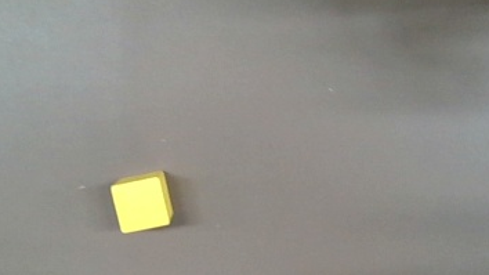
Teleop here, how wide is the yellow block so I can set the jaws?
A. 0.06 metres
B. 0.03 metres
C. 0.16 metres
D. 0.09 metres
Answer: A
